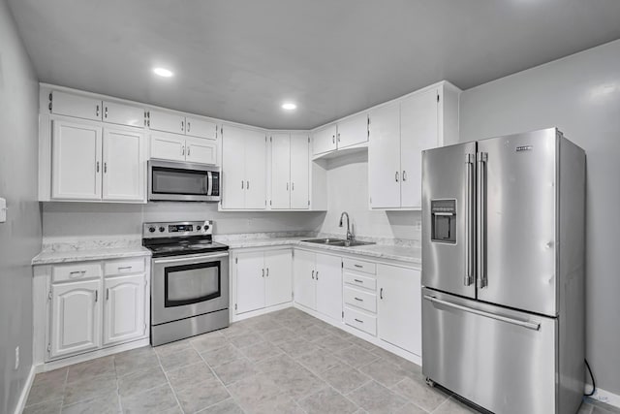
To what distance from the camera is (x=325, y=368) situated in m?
2.59

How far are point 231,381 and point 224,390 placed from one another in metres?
0.12

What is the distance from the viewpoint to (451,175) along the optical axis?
7.09 ft

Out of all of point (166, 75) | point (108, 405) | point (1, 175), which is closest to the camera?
point (1, 175)

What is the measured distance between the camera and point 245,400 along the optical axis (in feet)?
7.10

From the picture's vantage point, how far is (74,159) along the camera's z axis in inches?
114

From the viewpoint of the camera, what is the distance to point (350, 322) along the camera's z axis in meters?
3.32

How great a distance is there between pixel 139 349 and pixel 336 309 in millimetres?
2075

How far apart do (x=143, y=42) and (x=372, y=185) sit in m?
2.44

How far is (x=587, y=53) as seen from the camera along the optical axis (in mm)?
2211

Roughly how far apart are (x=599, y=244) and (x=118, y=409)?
11.8 feet

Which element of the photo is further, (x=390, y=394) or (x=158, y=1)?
(x=390, y=394)

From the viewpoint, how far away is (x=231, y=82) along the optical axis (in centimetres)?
275

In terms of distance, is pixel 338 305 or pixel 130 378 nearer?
pixel 130 378

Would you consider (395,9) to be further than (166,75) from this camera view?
No

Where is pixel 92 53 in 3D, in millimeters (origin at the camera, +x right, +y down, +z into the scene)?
(-1627, -1145, 2256)

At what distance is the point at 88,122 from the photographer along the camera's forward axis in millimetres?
2971

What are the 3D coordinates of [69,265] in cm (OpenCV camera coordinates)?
(-212, 51, 265)

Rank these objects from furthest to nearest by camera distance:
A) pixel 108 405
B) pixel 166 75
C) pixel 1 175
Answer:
pixel 166 75
pixel 108 405
pixel 1 175

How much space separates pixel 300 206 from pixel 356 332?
1.89 meters

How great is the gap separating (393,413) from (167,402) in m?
1.58

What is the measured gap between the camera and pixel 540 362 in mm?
1754

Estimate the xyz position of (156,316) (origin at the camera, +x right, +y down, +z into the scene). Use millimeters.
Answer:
(-1562, 1114, 3068)
